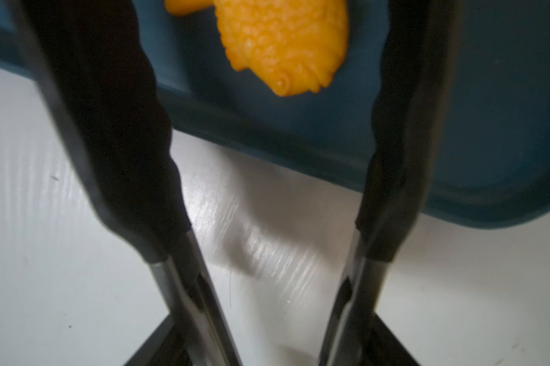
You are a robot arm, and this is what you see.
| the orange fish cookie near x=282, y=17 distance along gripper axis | 1.4 cm |
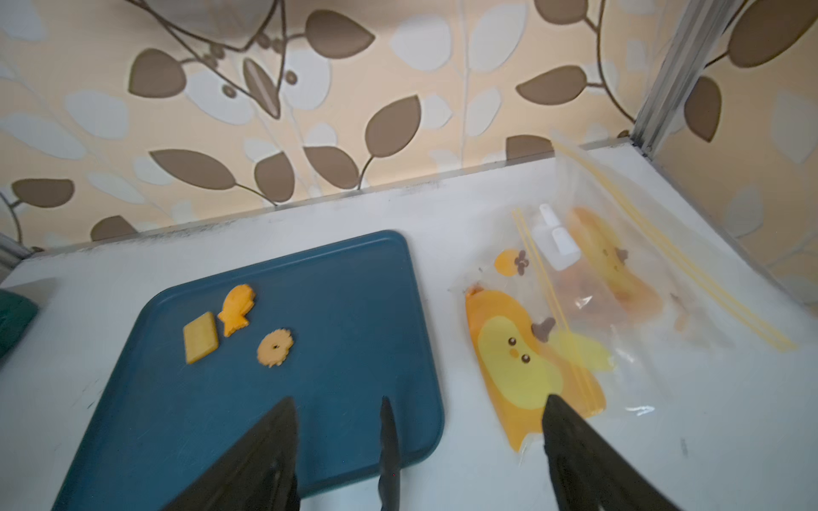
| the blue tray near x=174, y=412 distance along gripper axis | 14.5 cm |
